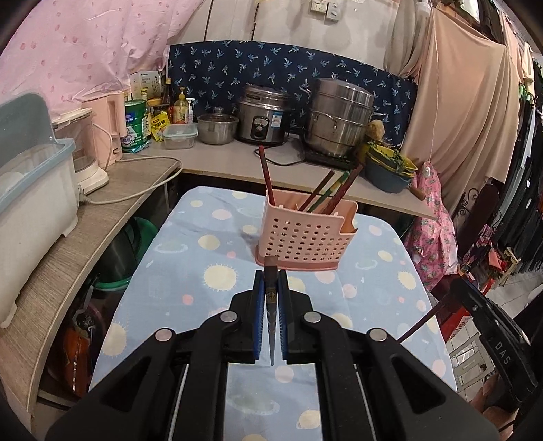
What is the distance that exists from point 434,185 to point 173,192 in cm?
125.4

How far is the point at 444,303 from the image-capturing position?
14.2cm

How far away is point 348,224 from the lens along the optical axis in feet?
1.404

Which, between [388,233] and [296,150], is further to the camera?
[296,150]

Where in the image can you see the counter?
(222,162)

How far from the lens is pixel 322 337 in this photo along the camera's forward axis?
0.063 meters

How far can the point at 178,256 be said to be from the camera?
0.394 metres

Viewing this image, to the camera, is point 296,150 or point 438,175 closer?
point 296,150

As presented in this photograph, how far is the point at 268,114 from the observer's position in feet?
2.694

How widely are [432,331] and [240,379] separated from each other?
42.4 centimetres

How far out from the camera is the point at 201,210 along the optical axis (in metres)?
0.524

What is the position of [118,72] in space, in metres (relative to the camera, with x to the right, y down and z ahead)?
(-0.654, -0.632, 0.554)

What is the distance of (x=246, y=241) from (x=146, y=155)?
494 mm

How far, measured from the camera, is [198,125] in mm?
815

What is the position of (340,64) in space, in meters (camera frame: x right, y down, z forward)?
(0.365, -0.828, 0.859)

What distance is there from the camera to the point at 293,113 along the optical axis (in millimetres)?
1070

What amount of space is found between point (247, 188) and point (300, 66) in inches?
29.82

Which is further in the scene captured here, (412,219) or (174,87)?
(174,87)
